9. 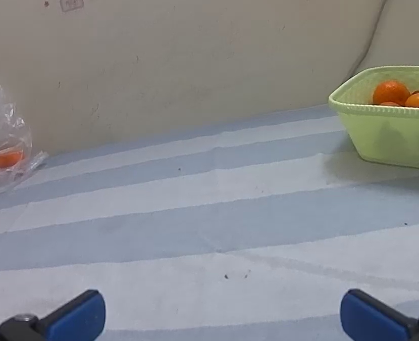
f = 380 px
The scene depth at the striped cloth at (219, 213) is 28.0cm.
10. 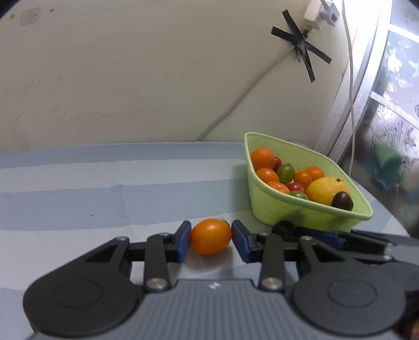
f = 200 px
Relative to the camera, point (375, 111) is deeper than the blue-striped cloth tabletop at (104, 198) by 24.2cm.
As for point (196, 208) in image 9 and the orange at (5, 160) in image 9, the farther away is the orange at (5, 160) in image 9.
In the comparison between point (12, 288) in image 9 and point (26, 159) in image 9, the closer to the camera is point (12, 288) in image 9.
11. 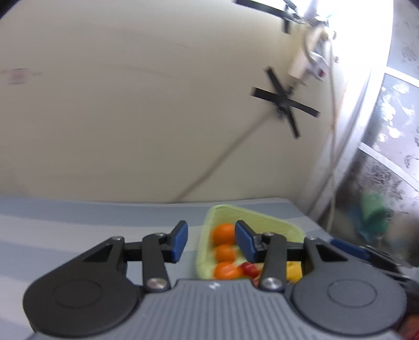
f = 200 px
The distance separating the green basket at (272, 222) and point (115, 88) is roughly 34.5cm.
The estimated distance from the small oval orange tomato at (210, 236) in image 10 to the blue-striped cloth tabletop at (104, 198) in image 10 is 12.0cm.
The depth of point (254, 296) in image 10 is 5.4cm.
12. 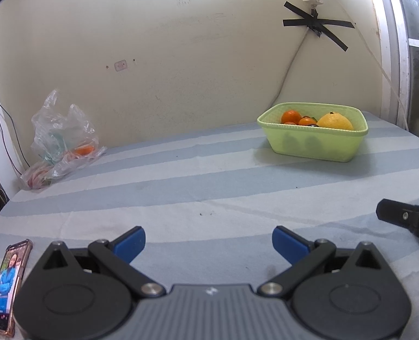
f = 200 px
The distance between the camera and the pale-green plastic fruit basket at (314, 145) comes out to 25.7cm.
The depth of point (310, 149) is 26.6cm.
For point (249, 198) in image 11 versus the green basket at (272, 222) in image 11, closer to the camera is the green basket at (272, 222) in image 11.
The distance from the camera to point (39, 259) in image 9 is 27.9cm.
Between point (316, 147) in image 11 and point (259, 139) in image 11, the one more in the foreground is point (259, 139) in image 11.
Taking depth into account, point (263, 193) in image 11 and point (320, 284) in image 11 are 47.9cm apart.
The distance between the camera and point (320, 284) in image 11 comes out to 5.3cm.
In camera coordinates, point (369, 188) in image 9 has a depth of 26.1cm.
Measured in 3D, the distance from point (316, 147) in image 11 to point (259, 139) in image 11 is 23.3cm.
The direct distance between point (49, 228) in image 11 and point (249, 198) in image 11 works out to 45.2cm.
